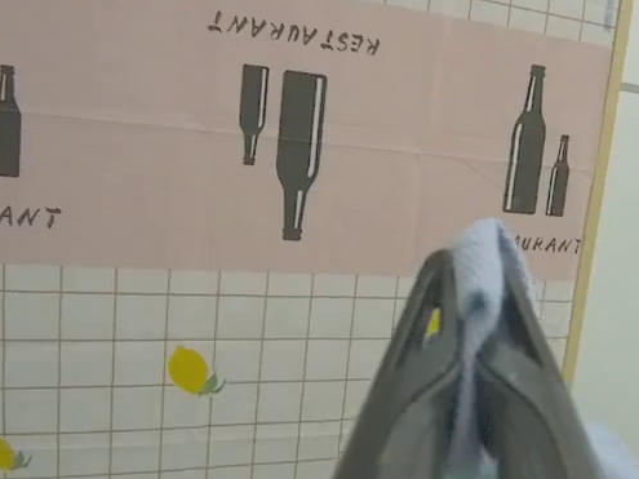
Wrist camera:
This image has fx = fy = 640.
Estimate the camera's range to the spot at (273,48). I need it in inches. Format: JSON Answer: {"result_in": 26.9}
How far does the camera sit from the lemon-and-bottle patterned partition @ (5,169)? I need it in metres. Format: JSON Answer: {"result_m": 0.669}
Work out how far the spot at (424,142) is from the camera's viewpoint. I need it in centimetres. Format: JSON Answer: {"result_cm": 72.8}
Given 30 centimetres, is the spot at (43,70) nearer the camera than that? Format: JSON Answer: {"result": false}
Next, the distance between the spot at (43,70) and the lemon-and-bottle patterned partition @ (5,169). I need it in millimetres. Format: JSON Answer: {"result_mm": 103}
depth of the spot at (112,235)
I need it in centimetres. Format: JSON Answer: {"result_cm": 69.5}
